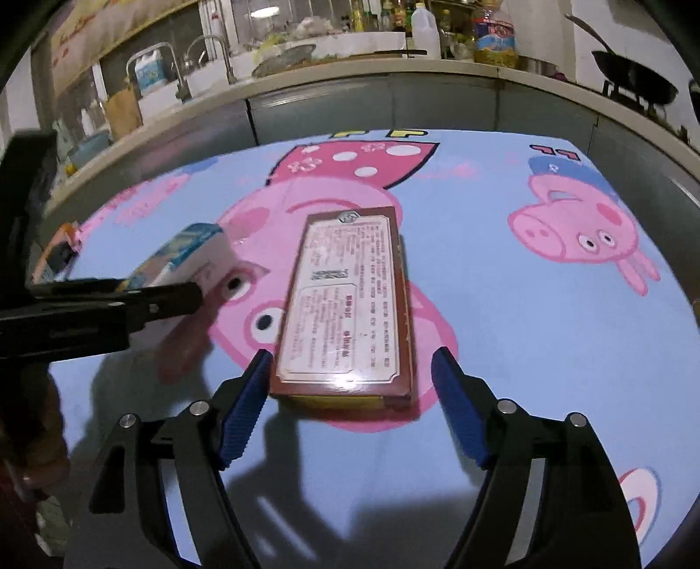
Give me the depth of the flat brown cardboard box located at (345, 307). Answer in a sentence.
Answer:
The flat brown cardboard box located at (345, 307) sits about 0.124 meters away.
the depth at the cartoon-pig desk located at (503, 307)? Tell me briefly.
Answer:
Depth: 0.136 meters.
The point at (410, 181) — depth? Tell me briefly.
Answer:
Maybe 0.235 meters.
